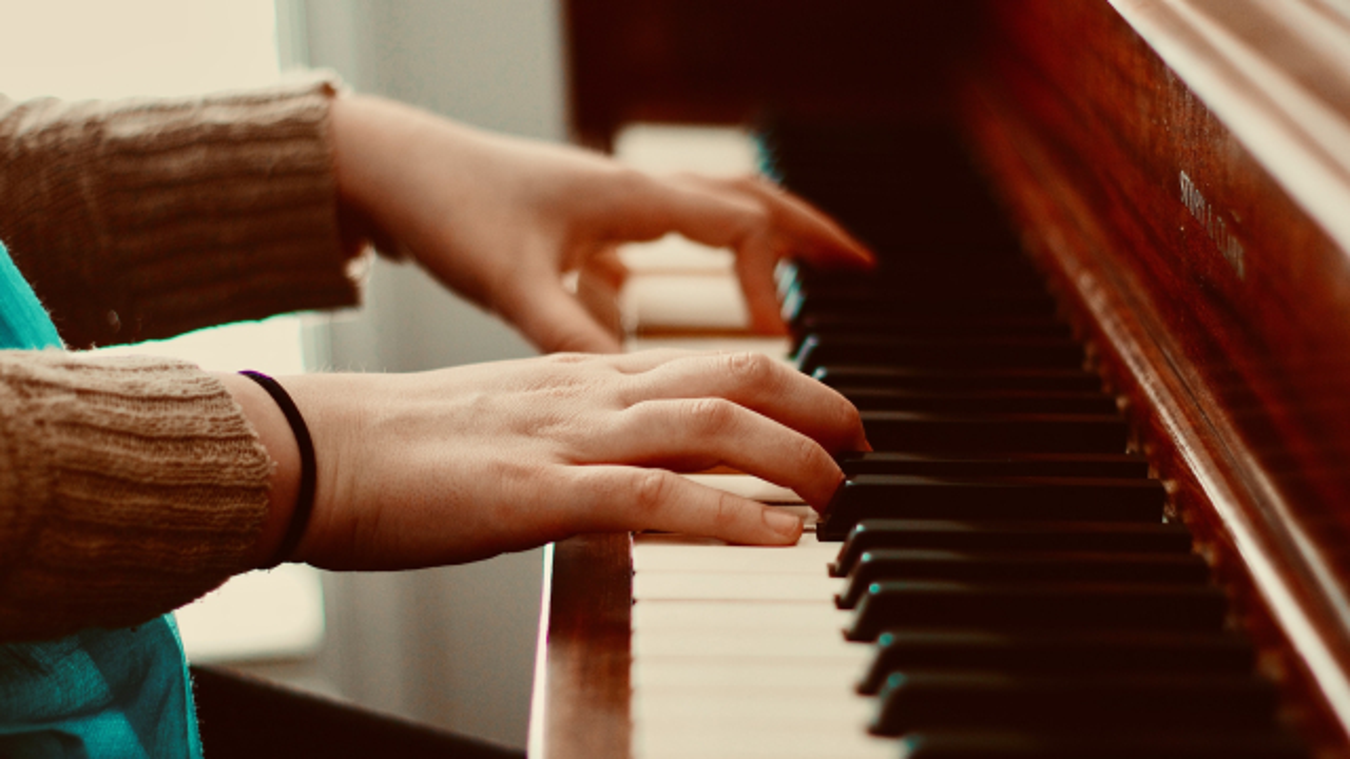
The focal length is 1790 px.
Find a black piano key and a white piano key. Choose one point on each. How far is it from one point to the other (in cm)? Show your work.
Black piano key: at (1074, 703), depth ≈ 39.2 cm
White piano key: at (751, 711), depth ≈ 40.5 cm
Difference across the image ≈ 7.0 cm
Depth difference = 40.5 - 39.2 = 1.3 cm
Distance = √(difference across the image² + depth difference²) = √(7.0² + 1.3²) = 7.1 cm
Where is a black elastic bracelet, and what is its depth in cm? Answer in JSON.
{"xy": [304, 466], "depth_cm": 46.9}
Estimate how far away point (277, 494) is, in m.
0.466
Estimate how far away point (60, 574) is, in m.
0.428
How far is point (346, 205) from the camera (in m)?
0.656
